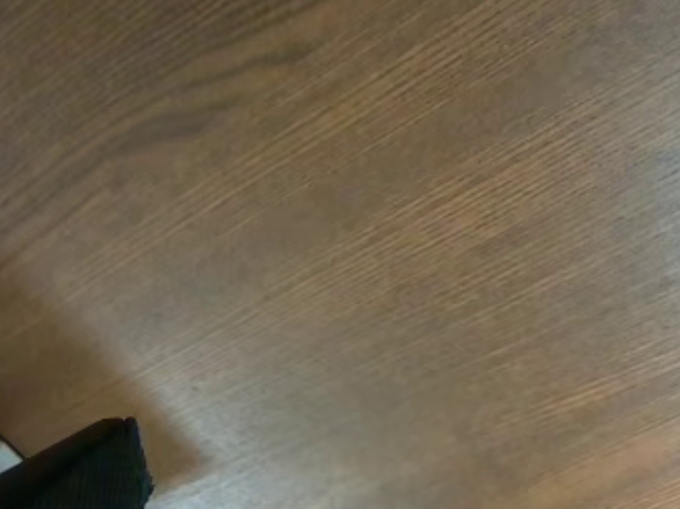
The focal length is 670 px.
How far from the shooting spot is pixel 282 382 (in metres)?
0.319

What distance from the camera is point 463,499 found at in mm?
329

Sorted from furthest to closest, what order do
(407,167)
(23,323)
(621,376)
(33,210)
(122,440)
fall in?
(23,323) → (33,210) → (621,376) → (407,167) → (122,440)

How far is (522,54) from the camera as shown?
0.226 metres

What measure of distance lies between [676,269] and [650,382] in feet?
0.185

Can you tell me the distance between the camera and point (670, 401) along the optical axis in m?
0.278

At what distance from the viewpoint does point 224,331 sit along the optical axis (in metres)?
0.312

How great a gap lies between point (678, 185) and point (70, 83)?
23.6 centimetres

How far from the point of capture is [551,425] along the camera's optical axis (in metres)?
0.297

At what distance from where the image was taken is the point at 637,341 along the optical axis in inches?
10.53

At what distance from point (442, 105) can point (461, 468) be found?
17.7 centimetres

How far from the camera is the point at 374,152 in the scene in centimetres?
25.6

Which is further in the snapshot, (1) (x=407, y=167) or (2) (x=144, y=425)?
(2) (x=144, y=425)

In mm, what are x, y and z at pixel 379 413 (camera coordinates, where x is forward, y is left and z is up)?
(315, -19, -73)

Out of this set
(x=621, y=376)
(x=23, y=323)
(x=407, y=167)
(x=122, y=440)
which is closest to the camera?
(x=122, y=440)

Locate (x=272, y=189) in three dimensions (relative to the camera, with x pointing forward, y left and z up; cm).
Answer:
(27.4, 2.6, 2.6)

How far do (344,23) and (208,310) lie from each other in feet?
0.464

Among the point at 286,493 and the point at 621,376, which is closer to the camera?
the point at 621,376

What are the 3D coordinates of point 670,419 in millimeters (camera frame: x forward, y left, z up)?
(281, -147, -75)

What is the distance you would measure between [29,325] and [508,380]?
22.0cm

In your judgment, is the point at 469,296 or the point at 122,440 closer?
the point at 122,440

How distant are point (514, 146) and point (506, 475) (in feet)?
0.539

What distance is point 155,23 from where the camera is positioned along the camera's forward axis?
0.253m
